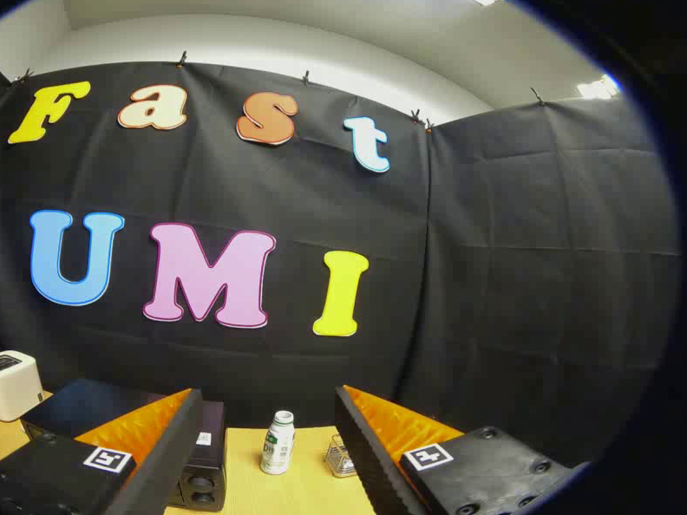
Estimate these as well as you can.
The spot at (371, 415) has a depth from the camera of 10.7 centimetres.
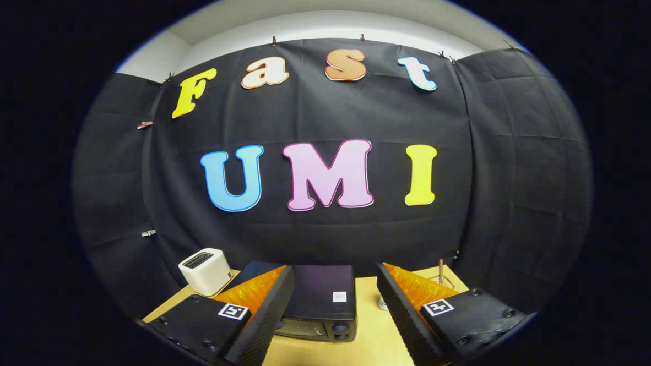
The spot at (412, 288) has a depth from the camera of 8.5 centimetres.
